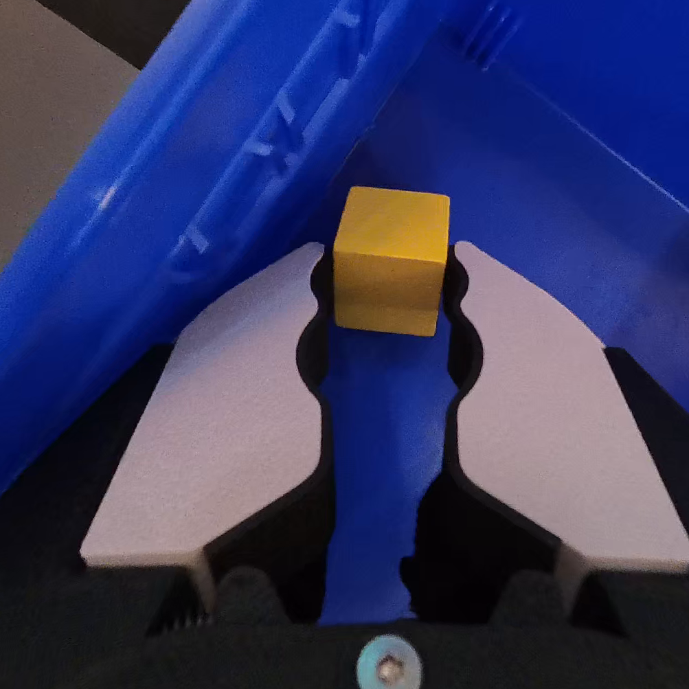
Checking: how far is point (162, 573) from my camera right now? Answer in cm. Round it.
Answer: 7 centimeters.
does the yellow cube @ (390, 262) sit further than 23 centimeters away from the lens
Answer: Nope.
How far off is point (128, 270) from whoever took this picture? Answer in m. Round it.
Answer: 0.07 meters.
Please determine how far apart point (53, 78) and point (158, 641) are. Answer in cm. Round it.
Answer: 15 centimeters.
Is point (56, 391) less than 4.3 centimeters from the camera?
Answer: Nope.
